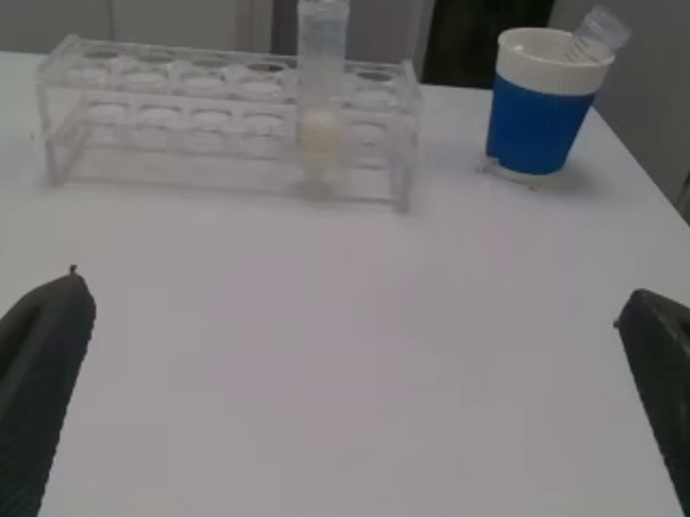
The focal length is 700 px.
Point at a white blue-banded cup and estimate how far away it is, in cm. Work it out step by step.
Position in the image: (547, 82)
Opposite edges: (540, 175), (557, 30)
Apparent span = sqrt((557 - 540)^2 + (175 - 30)^2) = 146 px
Actual span: about 10.2 cm
Depth = focal length * actual span / apparent span = 700 * 10.2 / 146 = 48.9 cm
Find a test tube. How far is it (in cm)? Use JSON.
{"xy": [325, 9], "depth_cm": 40.4}
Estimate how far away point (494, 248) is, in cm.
43.1
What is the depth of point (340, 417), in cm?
31.1
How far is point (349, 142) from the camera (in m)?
0.46
